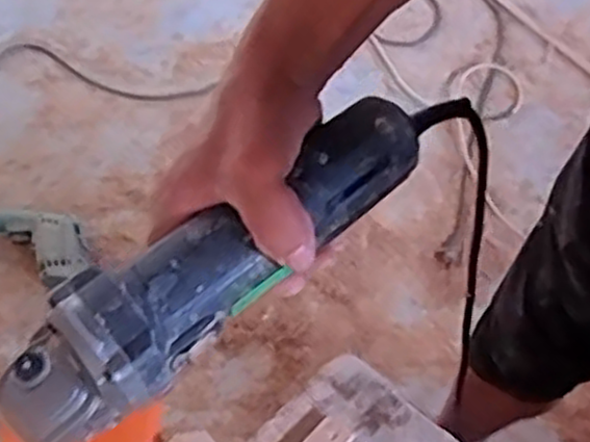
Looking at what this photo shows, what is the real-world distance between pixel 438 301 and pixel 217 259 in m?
0.982

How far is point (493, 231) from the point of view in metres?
1.439

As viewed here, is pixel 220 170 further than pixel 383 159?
No

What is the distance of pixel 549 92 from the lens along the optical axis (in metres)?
1.597

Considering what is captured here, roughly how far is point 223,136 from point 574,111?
53.24 inches

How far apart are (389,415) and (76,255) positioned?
88.9 cm

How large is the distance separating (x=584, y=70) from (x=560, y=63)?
0.053 metres

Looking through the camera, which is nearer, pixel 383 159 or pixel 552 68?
pixel 383 159

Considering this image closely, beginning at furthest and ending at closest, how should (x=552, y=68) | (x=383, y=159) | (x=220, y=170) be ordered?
(x=552, y=68), (x=383, y=159), (x=220, y=170)

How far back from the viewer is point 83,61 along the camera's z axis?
162.4 cm

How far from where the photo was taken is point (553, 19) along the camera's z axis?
1.661 meters

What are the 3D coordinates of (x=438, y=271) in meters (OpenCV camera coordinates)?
(0.241, 0.090, 1.359)

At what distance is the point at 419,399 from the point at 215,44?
0.807 meters

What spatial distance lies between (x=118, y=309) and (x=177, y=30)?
136.4 cm

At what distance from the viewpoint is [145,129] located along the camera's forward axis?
4.991 ft

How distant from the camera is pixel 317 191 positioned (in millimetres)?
409

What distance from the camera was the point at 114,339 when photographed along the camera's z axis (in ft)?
1.168

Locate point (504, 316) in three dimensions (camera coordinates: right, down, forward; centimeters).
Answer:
(19.7, 9.3, 76.3)

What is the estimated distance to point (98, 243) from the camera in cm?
133.0

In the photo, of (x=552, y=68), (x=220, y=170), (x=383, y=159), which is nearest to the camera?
(x=220, y=170)

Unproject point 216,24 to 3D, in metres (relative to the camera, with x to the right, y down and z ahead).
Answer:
(-0.166, -0.403, 1.624)

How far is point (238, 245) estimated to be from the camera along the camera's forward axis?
392 mm
